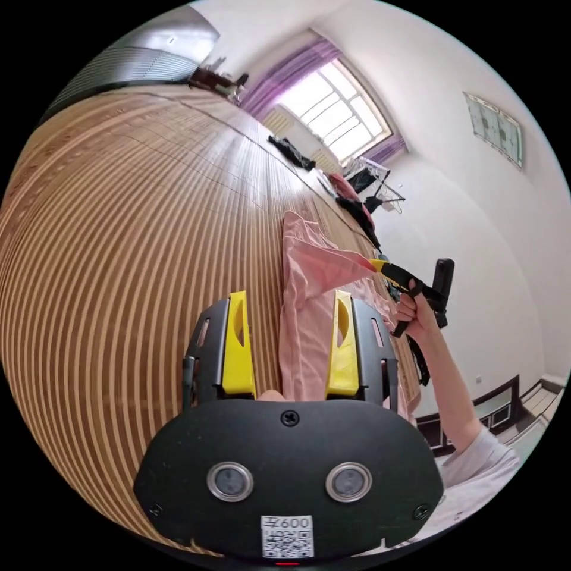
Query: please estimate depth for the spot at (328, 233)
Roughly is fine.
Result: 676 mm
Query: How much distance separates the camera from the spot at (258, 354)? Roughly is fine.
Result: 231 mm
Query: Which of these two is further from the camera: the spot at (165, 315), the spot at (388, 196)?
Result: The spot at (388, 196)
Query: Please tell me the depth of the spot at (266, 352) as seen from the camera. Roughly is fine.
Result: 246 mm
